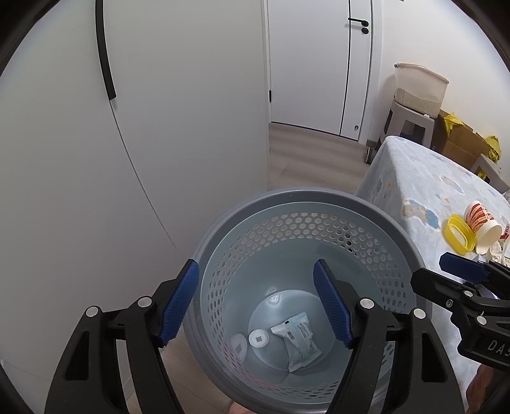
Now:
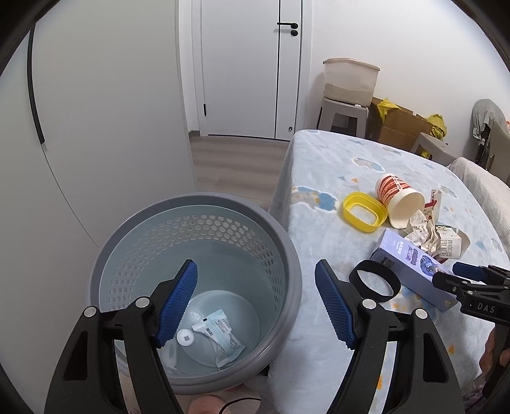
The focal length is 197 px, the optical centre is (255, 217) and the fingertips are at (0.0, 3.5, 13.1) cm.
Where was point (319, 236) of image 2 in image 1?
[433, 253]
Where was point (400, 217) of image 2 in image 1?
[484, 245]
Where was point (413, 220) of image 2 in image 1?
[492, 249]
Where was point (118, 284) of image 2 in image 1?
[218, 276]
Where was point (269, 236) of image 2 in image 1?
[399, 247]
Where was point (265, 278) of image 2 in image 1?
[372, 288]
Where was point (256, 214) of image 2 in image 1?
[388, 223]
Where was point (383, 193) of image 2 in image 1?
[473, 219]
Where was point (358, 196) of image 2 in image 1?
[454, 219]
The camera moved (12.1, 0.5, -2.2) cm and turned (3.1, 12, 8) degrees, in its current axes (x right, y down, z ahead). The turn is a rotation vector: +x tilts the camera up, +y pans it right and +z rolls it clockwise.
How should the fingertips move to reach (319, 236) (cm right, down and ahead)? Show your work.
Same point in image 1: (433, 253)
Lens distortion: too large to triangulate
Depth by eye ≈ 25.0 cm
Right of the camera ≈ 8.5 cm
Down from the camera ≈ 2.5 cm
From the fingertips = (right, down, depth) - fingertips = (8.5, 2.5, 25.0) - (0.0, 3.5, 13.1) = (8.5, -1.0, 11.9) cm
Between the fingers? no
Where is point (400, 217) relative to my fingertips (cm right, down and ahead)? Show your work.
Same point in image 1: (484, 245)
Lens distortion: too large to triangulate
Depth by eye ≈ 25.0 cm
Right of the camera ≈ 22.9 cm
Down from the camera ≈ 0.1 cm
From the fingertips = (right, down, depth) - fingertips = (22.9, 0.1, 25.0) - (0.0, 3.5, 13.1) = (22.9, -3.4, 11.9) cm
Between the fingers? no
